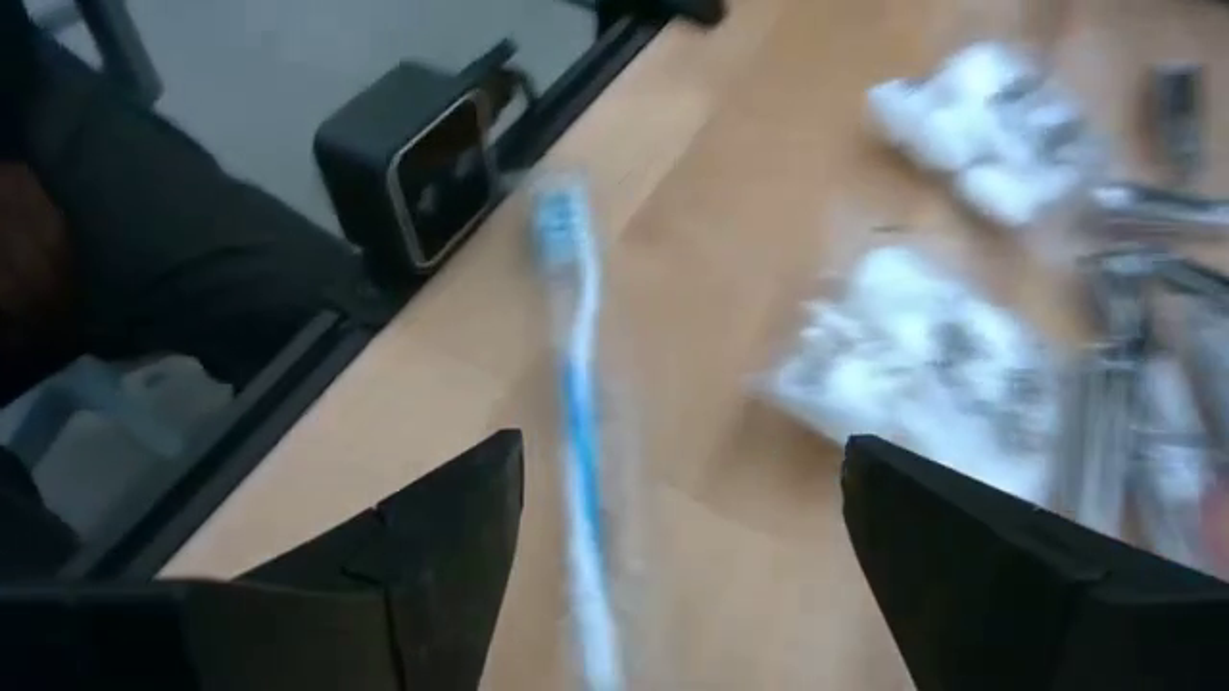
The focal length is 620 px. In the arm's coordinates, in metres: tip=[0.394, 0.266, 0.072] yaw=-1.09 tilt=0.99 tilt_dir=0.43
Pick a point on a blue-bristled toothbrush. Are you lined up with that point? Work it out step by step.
Blue-bristled toothbrush: at (573, 402)
Going straight down, the gripper lands at: (636, 571)
Gap right in the picture ≈ -0.019 m
Gap up in the picture ≈ 0.048 m
Picture right, in the arm's axes = (cos(yaw), sin(yaw)) = (cos(-1.09), sin(-1.09)) = (0.462, -0.887)
Picture up, in the arm's axes = (-sin(yaw), cos(yaw)) = (0.887, 0.462)
Move = gap right · picture right + gap up · picture up = -0.019 · (0.462, -0.887) + 0.048 · (0.887, 0.462) = (0.034, 0.039) m
Goal = tip + move = (0.394, 0.266) + (0.034, 0.039) = (0.428, 0.305) m
Distance to move = √(0.034² + 0.039²) = 0.052 m
Lined up (within 0.02 m)? 0.052 ≥ 0.02, so no
